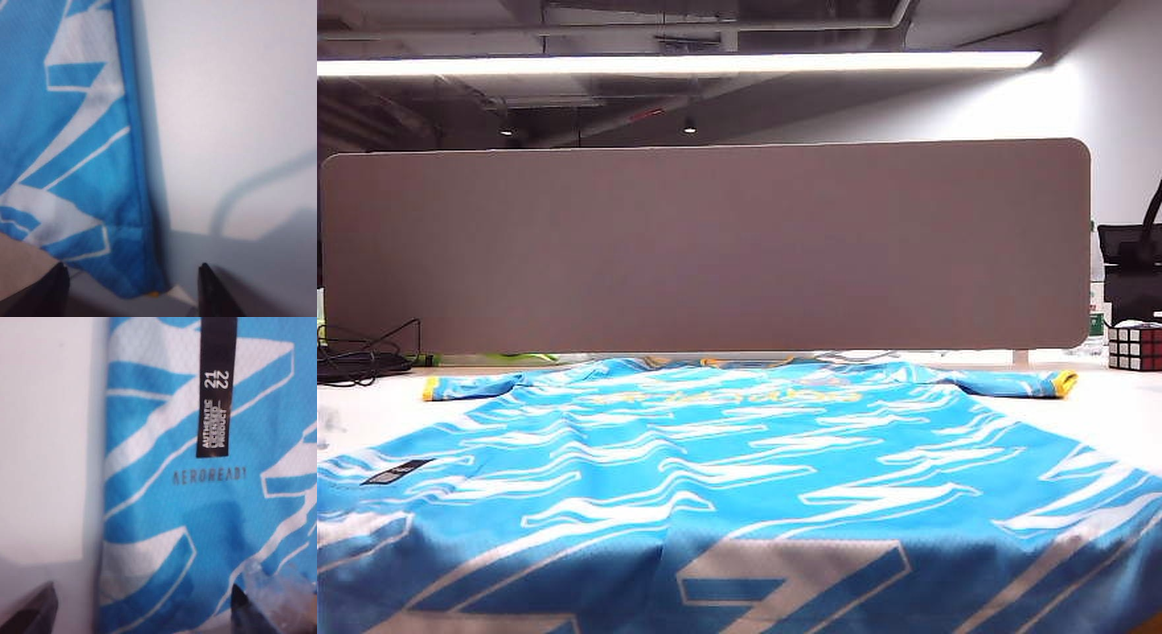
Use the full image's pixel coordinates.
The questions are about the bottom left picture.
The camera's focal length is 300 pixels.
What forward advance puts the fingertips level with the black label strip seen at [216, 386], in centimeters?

About 5.1 cm, forward only.

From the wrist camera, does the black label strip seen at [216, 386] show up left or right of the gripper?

Going by the photo, right.

